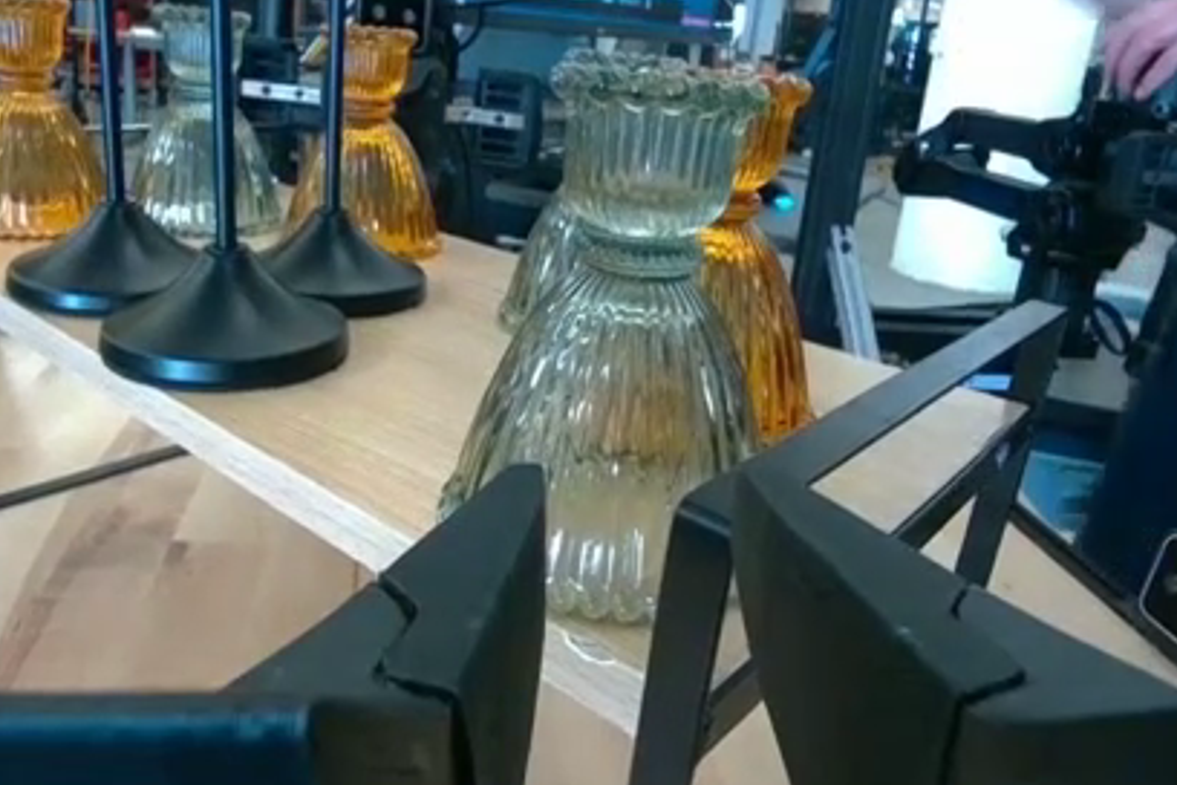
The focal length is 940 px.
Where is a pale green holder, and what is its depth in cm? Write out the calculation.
Location: (621, 391)
Endpoints: (558, 612), (703, 71)
Size in pixels = sqrt((703 - 558)^2 + (612 - 71)^2) = 560 px
True size: about 9.2 cm
Depth = focal length * true size / size in pixels = 940 * 9.2 / 560 = 15.4 cm
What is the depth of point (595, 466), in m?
0.156
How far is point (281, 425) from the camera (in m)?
0.223
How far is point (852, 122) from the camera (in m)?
0.844
